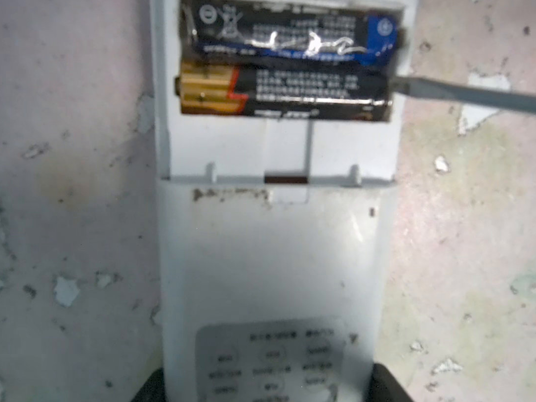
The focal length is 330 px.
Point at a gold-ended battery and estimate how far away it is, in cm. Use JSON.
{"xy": [290, 89], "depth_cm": 6.6}
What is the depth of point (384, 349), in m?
0.105
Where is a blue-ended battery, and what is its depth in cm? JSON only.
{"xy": [227, 25], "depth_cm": 6.3}
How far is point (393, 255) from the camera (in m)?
0.097
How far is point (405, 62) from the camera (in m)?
0.070
